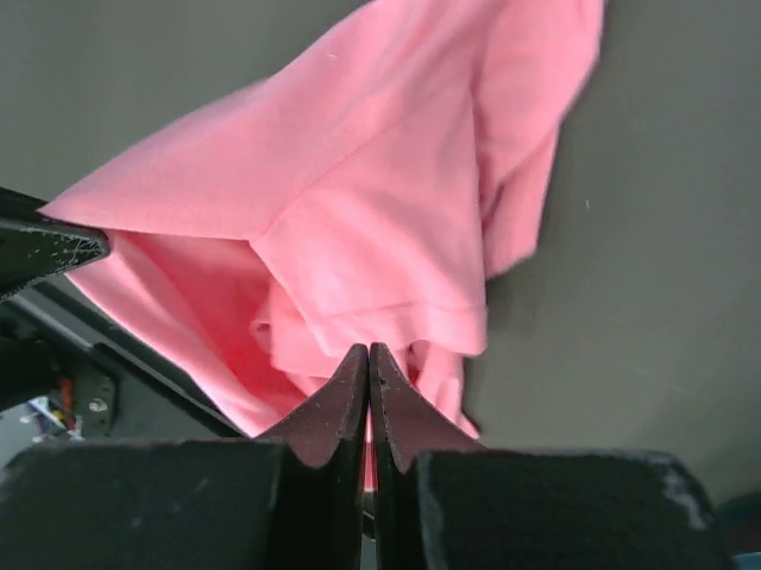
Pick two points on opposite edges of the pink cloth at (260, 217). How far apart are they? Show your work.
Real span ≈ 22.5 cm
Opposite edges: (57, 217), (540, 217)
Apparent span = 540 - 57 = 483 px
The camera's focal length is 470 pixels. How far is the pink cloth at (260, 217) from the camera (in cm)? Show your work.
Distance from the camera = focal length × real span / apparent span = 470 × 22.5 / 483 = 21.9 cm
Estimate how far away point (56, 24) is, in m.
0.377
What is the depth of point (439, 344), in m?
0.270
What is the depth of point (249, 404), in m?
0.250
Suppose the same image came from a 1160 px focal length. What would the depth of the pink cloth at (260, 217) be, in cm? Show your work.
Distance from the camera = focal length × real span / apparent span = 1160 × 22.5 / 483 = 54.0 cm
